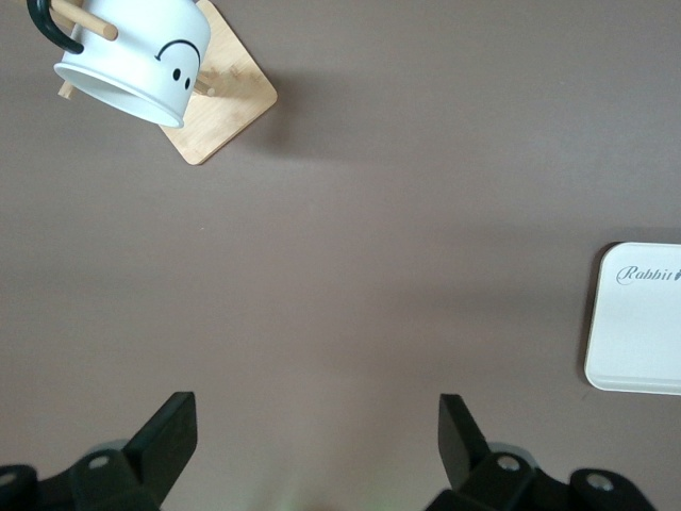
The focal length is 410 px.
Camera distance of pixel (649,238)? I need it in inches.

22.3 in

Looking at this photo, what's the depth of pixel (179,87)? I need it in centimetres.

31.6 cm

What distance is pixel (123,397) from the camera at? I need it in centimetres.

66.9 cm

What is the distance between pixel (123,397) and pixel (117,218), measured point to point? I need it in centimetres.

29.3 cm

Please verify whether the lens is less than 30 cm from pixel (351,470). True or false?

false

